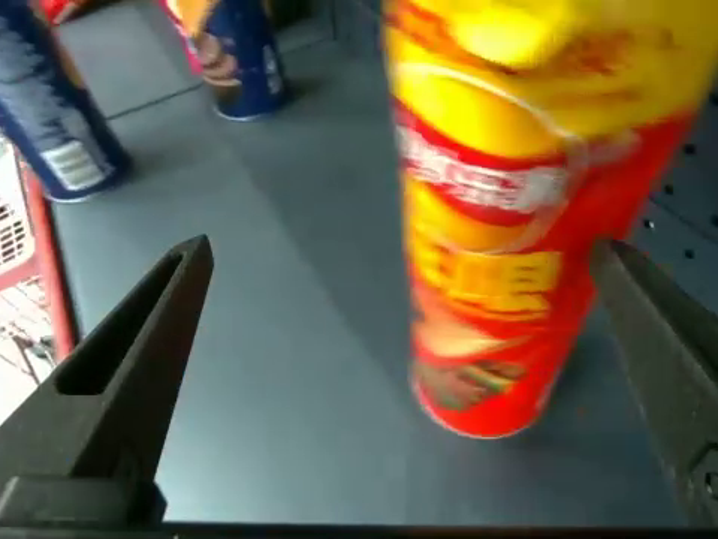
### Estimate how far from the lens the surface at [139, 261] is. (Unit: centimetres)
about 32.7 cm

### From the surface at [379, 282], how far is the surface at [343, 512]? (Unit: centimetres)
about 13.2 cm

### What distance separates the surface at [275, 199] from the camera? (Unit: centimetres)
about 35.7 cm

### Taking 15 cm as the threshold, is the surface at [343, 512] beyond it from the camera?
yes

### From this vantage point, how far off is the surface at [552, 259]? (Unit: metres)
about 0.125 m

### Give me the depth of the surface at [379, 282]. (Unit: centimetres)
about 30.6 cm

